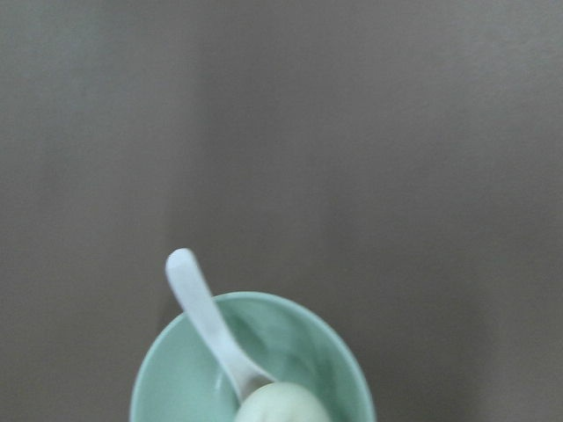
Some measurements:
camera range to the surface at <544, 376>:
224 millimetres
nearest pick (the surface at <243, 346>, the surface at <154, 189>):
the surface at <243, 346>
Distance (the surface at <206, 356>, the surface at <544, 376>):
193 millimetres
